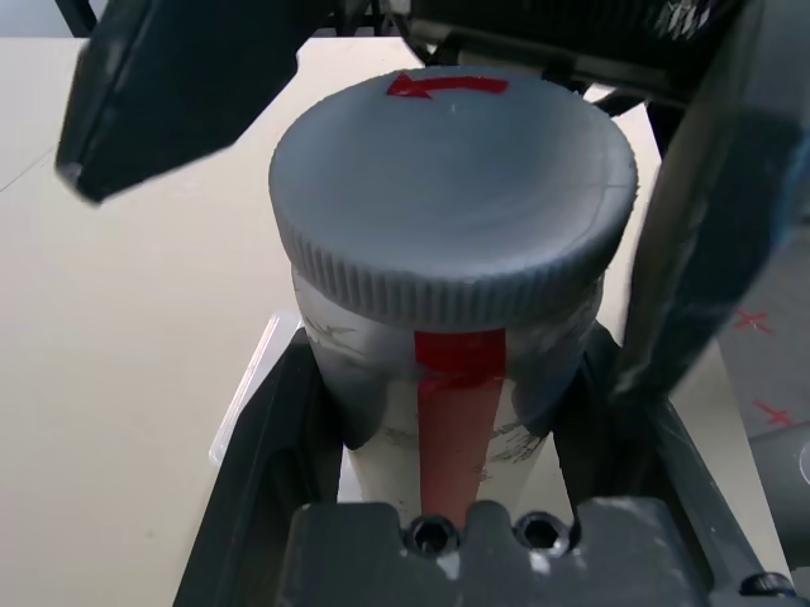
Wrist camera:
How wide do my fingers need to spread to hold the round grey cap?
1: 4.9 centimetres
2: 2.4 centimetres

1

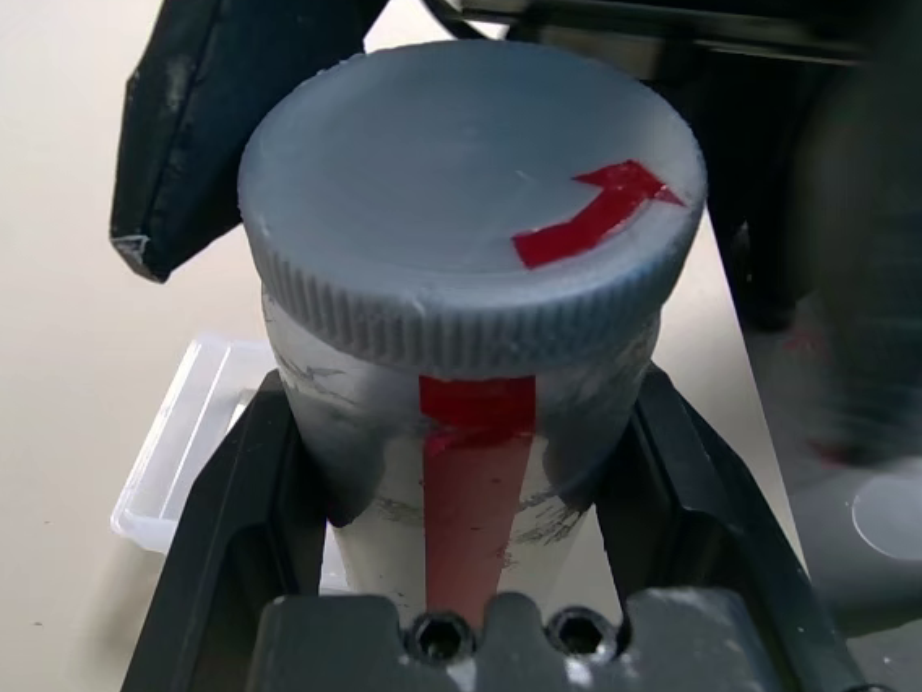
How wide do my fingers need to spread to hold the grey cap?
1: 13.9 centimetres
2: 5.0 centimetres
3: 8.3 centimetres
4: 23.3 centimetres

2

